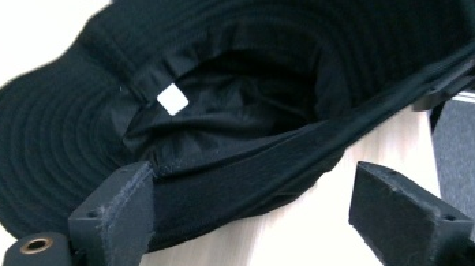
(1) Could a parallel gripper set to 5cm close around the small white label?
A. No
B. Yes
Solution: B. Yes
